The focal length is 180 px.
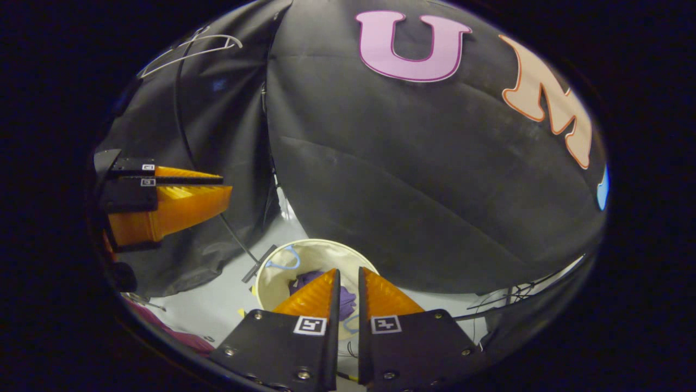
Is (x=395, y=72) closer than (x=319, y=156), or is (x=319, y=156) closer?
(x=395, y=72)

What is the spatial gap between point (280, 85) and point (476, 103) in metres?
0.632

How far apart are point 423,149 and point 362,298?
395 millimetres

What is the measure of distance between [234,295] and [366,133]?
1099 millimetres

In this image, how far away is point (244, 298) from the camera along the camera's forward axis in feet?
2.251

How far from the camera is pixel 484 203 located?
34.4 cm

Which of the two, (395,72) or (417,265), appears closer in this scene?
(395,72)

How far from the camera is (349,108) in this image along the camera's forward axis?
1.388 ft

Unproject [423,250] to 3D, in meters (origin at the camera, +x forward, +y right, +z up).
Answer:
(0.533, 0.254, -0.194)

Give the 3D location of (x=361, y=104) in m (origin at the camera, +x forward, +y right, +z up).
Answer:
(0.402, 0.033, 0.292)

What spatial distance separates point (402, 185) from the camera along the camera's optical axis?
0.464 meters

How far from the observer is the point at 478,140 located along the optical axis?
28.7cm

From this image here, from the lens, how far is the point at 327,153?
546mm

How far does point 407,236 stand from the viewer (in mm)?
542

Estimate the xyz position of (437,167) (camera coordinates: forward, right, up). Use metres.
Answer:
(0.382, 0.218, 0.090)

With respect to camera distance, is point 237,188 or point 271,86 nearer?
point 271,86

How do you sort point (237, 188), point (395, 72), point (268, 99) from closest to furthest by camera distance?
point (395, 72) → point (268, 99) → point (237, 188)

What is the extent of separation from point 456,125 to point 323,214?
1.989 feet

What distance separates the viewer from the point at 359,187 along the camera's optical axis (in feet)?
1.800

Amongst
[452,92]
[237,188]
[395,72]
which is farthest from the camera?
[237,188]

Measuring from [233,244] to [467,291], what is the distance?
124.3 cm

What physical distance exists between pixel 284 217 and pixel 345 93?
0.999m
